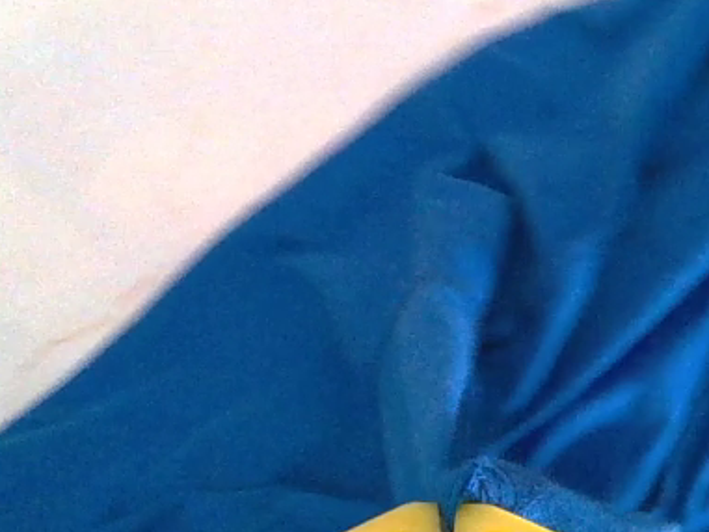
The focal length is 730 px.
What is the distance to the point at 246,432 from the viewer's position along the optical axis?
0.276 meters

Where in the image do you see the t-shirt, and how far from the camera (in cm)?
[587, 253], 26.7 cm

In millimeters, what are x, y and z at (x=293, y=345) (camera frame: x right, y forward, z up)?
(-23, 290, -31)

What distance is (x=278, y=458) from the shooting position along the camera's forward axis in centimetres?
27.0

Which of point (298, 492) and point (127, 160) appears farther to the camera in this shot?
point (127, 160)

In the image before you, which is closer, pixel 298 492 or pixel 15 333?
pixel 298 492

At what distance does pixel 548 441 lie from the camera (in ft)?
0.824

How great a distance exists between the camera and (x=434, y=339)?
0.253 metres

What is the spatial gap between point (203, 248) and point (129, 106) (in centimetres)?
8.4

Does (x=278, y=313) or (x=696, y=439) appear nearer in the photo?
(x=696, y=439)

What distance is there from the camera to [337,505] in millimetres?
257

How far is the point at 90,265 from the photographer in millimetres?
323

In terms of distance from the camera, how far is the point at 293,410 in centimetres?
27.7

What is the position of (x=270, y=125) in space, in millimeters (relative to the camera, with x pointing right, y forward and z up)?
(-37, 340, 64)

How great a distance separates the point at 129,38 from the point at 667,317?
0.280 metres

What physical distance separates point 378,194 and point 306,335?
0.223ft

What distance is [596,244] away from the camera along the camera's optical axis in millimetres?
268

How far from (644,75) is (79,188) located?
24.8cm
